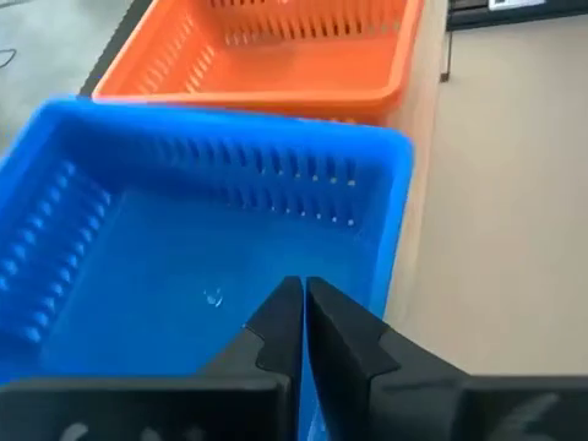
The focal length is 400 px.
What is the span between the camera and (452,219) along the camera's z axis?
1.135ft

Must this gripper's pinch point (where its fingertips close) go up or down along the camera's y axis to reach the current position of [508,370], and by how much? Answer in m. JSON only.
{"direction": "down", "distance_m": 0.083}

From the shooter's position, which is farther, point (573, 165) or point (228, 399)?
point (573, 165)

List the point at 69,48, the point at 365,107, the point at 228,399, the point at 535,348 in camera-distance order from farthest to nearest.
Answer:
1. the point at 69,48
2. the point at 535,348
3. the point at 365,107
4. the point at 228,399

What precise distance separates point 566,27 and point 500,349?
1.072ft

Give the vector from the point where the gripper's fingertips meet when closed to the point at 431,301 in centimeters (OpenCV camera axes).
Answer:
(10.4, 4.4, 20.7)

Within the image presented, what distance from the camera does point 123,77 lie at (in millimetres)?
209

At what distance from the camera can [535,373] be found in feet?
0.91

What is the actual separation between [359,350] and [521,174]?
344mm

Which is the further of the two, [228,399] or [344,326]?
[344,326]

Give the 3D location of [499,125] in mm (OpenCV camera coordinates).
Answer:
(190, -88, 380)

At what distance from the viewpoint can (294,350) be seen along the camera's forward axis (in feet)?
0.22

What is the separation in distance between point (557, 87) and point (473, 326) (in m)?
0.24

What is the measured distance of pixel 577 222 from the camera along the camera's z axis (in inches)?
12.56

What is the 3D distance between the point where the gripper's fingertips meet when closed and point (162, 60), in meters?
0.19

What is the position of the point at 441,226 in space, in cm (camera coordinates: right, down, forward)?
(12.5, 0.5, 34.5)

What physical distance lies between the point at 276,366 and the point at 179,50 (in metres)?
0.24

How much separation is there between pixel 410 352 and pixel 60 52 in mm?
2808

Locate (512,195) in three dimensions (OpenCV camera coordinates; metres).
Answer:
(0.182, -0.021, 0.343)

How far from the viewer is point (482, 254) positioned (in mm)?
326

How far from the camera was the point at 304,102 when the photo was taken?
0.16 m

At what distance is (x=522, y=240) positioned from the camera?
323mm

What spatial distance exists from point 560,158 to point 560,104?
59 mm

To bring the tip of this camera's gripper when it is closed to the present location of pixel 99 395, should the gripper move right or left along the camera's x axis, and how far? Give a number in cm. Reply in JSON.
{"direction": "left", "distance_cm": 2.0}

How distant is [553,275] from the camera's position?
0.30 m

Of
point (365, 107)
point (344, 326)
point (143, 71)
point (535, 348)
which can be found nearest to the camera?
point (344, 326)

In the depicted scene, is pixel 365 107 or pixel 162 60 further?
pixel 162 60
